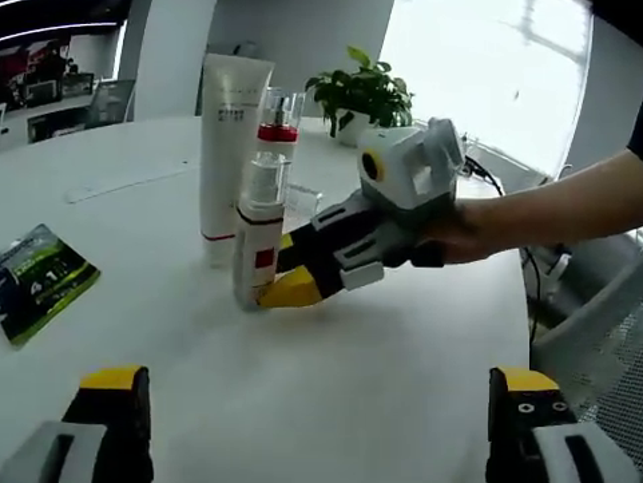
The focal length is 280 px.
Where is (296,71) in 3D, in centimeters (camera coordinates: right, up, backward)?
(-25.9, 173.9, -251.8)

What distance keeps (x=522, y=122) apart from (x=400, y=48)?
3.953ft

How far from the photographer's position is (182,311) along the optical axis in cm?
19.9

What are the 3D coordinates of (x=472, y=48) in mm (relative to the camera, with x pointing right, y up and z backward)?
(1232, 1576, -1663)

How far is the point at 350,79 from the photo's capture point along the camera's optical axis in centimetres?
84.4

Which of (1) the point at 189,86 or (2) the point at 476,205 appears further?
(1) the point at 189,86

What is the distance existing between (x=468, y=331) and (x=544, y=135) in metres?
2.29

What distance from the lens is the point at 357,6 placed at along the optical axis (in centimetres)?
196.4

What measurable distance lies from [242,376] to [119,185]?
0.37 metres

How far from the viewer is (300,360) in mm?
189

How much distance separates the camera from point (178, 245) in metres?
0.27

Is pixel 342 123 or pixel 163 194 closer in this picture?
pixel 163 194

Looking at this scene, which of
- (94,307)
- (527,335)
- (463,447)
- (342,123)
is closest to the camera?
(463,447)

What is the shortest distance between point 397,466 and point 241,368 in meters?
0.12

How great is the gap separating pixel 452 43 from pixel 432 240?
2441 millimetres

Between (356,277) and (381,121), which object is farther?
(381,121)

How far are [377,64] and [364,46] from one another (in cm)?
164.2

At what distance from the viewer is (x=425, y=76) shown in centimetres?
198.5

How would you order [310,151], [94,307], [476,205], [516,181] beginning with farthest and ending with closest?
1. [516,181]
2. [310,151]
3. [476,205]
4. [94,307]

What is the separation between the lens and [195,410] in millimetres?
136

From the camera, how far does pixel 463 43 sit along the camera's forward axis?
66.43 inches

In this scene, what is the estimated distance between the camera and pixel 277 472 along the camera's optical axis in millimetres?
115

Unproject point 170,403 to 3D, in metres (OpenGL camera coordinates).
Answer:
(-0.092, -0.098, -0.133)
